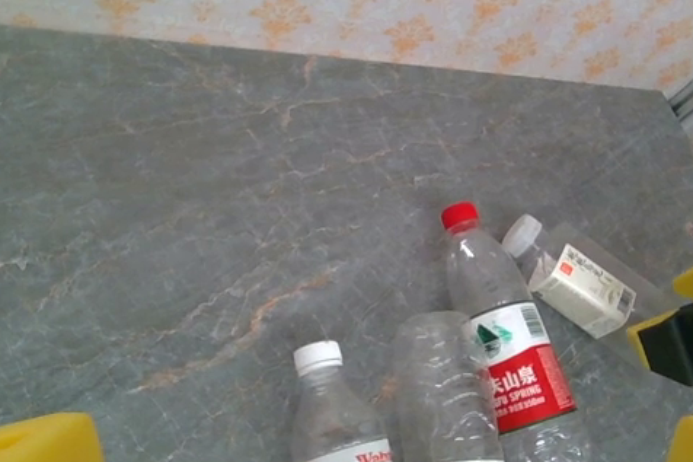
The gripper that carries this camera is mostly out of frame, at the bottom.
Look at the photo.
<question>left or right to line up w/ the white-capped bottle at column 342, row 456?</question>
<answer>left</answer>
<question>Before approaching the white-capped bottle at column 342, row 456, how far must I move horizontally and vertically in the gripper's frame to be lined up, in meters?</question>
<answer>left 0.024, down 0.200</answer>
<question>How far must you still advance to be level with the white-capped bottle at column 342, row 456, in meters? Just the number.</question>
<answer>0.179</answer>
